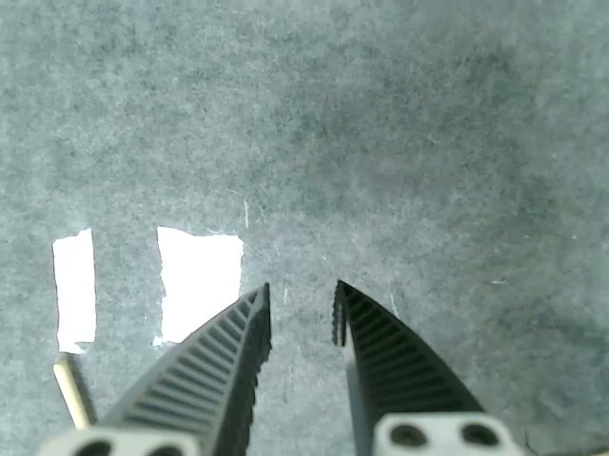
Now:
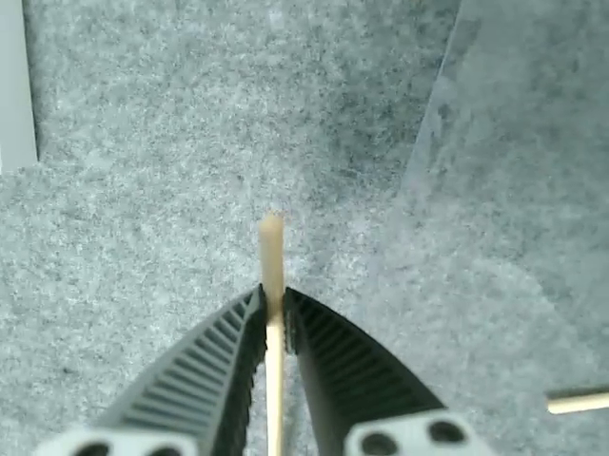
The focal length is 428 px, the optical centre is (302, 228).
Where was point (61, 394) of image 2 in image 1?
out of view
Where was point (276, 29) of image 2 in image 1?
out of view
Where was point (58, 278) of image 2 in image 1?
out of view
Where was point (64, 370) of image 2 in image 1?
out of view
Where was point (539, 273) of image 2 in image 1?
hidden
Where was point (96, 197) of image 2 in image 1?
out of view
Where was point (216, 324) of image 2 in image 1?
on the gripper
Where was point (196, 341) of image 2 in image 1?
on the gripper
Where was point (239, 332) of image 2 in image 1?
on the gripper
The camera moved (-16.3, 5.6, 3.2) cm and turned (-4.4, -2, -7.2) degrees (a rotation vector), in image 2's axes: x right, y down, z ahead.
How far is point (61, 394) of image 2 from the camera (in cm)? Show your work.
Match in image 1: out of view, so can't triangulate
Depth ≈ 21.6 cm
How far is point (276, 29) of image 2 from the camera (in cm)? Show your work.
Match in image 1: out of view, so can't triangulate
Depth ≈ 15.3 cm
